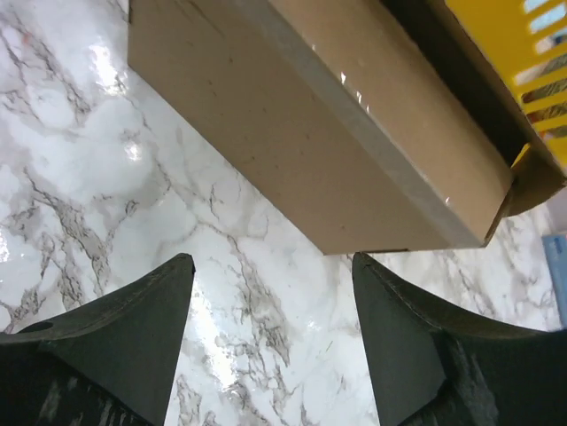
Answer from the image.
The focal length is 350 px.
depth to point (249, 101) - 23.4 centimetres.
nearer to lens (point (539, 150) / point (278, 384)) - Point (539, 150).
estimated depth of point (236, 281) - 32.2 centimetres.
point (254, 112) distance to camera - 24.0 centimetres.
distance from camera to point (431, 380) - 7.1 centimetres.
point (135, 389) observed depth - 8.8 centimetres.
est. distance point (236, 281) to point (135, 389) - 23.5 centimetres.
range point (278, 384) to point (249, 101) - 25.3 centimetres.
